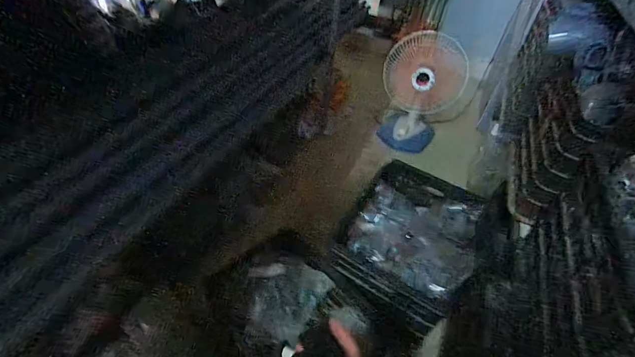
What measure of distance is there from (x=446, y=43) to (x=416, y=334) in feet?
5.167

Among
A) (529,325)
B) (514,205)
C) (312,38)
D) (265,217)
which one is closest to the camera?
(529,325)

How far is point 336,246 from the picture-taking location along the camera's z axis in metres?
1.013

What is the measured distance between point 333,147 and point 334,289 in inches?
43.50

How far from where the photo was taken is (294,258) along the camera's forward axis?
3.276 feet

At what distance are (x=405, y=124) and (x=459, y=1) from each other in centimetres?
116.9

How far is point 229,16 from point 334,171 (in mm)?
998

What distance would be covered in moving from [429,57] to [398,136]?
52.2 centimetres

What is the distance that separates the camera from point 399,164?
4.000ft

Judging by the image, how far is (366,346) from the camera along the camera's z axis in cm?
91.9

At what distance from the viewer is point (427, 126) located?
1892mm

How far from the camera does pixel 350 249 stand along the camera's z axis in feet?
3.302

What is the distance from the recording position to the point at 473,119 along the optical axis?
2.026 m

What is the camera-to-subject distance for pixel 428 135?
6.402 feet

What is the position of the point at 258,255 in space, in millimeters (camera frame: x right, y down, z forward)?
(-176, 230, 963)

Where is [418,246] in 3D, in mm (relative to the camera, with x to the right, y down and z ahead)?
(310, 209, 1000)

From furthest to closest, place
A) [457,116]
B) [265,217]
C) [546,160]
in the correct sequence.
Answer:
[457,116] → [265,217] → [546,160]

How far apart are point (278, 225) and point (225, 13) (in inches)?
33.39

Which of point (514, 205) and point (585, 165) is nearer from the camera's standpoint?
point (585, 165)

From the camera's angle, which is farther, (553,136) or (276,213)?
(276,213)

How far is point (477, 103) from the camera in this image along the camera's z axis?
207.9 cm

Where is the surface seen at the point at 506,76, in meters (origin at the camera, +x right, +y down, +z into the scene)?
(1.003, -0.539, 1.751)
